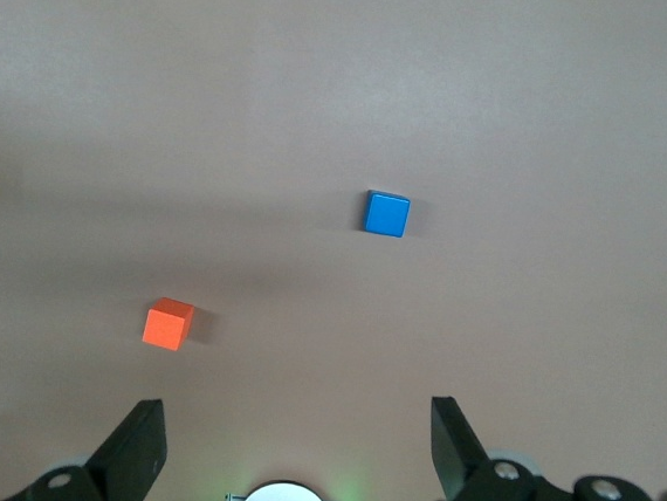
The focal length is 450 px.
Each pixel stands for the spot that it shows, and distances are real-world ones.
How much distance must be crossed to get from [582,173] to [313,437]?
1.803 feet

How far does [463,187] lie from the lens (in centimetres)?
62.0

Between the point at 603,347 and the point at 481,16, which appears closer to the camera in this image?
the point at 481,16

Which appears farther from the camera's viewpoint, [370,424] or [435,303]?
[370,424]

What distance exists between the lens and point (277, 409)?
695 mm

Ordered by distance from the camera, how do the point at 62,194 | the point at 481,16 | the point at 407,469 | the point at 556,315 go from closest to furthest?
1. the point at 481,16
2. the point at 62,194
3. the point at 556,315
4. the point at 407,469

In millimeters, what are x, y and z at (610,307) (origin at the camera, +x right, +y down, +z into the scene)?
(404, 83, 662)

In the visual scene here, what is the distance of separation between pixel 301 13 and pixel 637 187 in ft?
1.673

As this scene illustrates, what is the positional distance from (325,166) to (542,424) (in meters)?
0.517

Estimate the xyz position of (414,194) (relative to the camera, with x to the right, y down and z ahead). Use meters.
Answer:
(0.111, -0.077, 0.622)

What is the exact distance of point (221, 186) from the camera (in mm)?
615

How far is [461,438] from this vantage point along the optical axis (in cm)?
12.2

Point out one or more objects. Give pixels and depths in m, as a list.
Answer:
- blue block (386, 213): 0.581 m

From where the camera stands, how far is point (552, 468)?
2.383 feet

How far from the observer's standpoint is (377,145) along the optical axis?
60.6 centimetres

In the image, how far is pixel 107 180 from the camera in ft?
2.003

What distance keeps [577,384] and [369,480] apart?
1.166 feet

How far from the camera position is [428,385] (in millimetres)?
688
